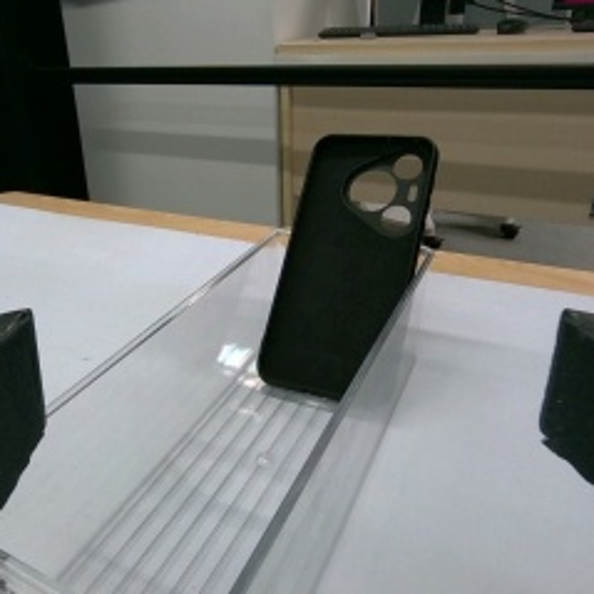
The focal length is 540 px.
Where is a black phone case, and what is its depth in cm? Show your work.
Location: (354, 244)
Endpoints: (315, 393), (382, 138)
Apparent size = sqrt((382 - 315)^2 + (393 - 138)^2) = 264 px
Actual size ≈ 16.4 cm
Distance from the camera = focal length * actual size / apparent size = 540 * 16.4 / 264 = 33.5 cm
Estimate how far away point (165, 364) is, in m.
0.255
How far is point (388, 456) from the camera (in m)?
0.263
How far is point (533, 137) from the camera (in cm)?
128.6
